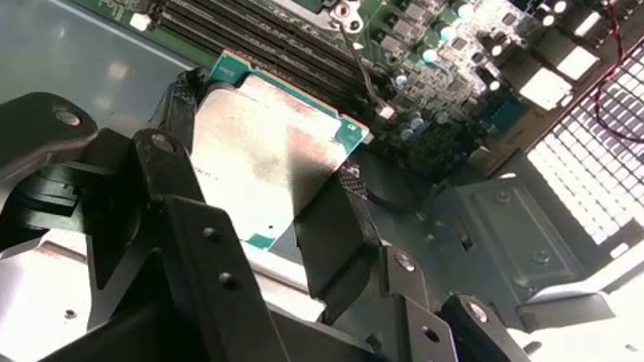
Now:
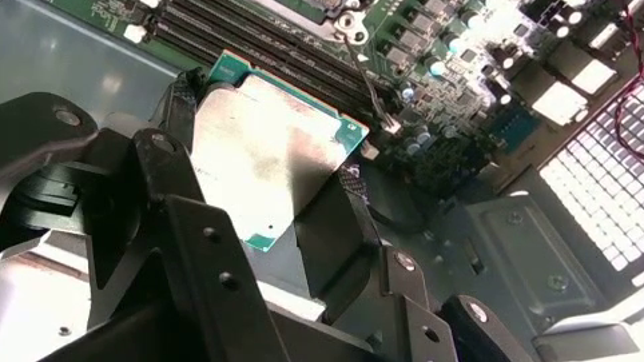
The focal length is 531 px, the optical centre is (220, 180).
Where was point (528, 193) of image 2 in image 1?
[516, 175]
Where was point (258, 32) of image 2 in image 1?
[258, 21]
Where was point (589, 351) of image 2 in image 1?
[569, 318]
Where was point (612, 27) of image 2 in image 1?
[595, 16]
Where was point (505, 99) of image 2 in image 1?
[494, 86]
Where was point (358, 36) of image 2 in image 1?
[353, 25]
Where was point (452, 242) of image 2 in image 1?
[443, 222]
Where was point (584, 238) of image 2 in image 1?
[567, 215]
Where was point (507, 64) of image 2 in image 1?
[495, 52]
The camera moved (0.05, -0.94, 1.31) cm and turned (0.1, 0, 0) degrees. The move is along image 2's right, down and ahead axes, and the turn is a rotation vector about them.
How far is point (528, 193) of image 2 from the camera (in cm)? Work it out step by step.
Same point in image 1: (516, 175)
Lens distortion: small
With the camera's turn undone = (516, 175) rotated by (-0.1, 0, 0) degrees = (516, 176)
Shift in y = 176 - 193 = -17 px
Pixels from centre = 176 - 180 = -4 px
Depth = (focal length × move down - pixels from centre × move ahead) / shift = (531 × (-0.94) - (-4) × 1.31) / (-17) = (-499.14 - (-5.24)) / (-17) = -493.9 / (-17) = 29.1 cm
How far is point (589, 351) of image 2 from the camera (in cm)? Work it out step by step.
Same point in image 1: (569, 318)
Lens distortion: small
With the camera's turn undone = (569, 318) rotated by (-0.1, 0, 0) degrees = (569, 319)
Shift in y = 319 - 351 = -32 px
Pixels from centre = 319 - 180 = 139 px
Depth = (focal length × move down - pixels from centre × move ahead) / shift = (531 × (-0.94) - 139 × 1.31) / (-32) = (-499.14 - 182.09) / (-32) = -681.23 / (-32) = 21.3 cm
